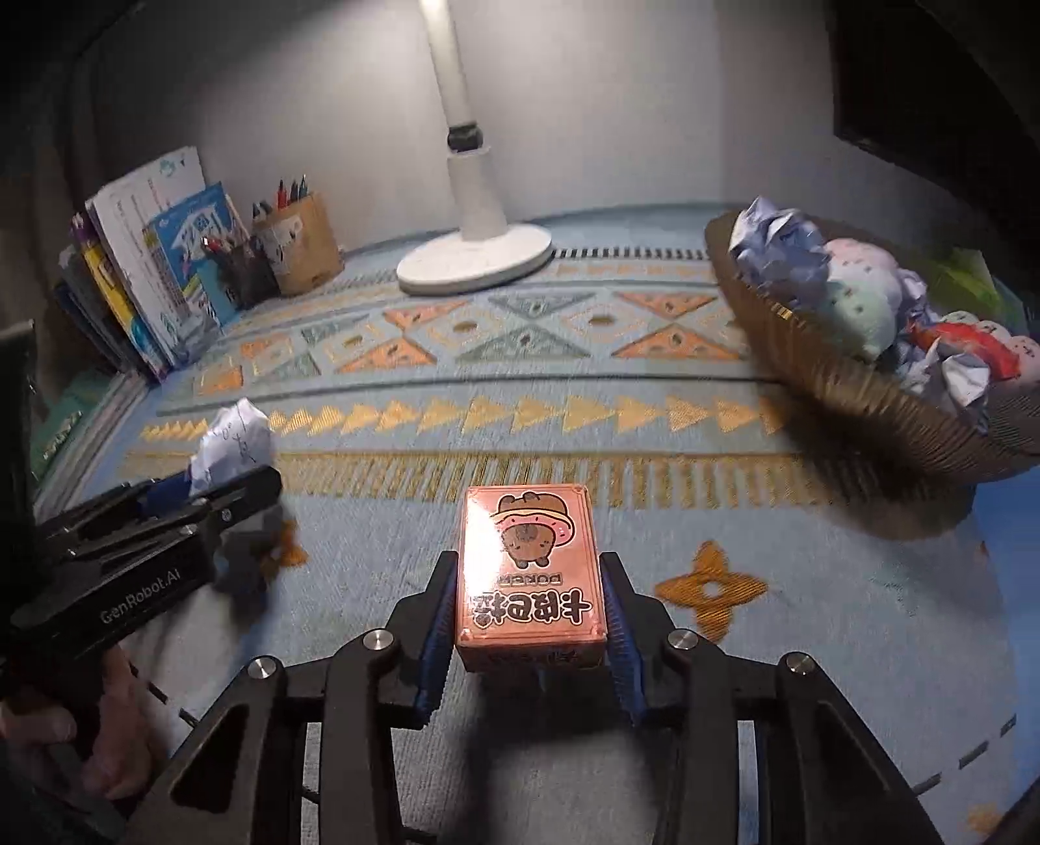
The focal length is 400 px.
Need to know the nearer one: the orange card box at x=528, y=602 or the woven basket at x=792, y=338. The orange card box is nearer the lens.
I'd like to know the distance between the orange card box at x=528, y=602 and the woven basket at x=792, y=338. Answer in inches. Estimated: 5.6 in.
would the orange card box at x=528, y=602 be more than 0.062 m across No
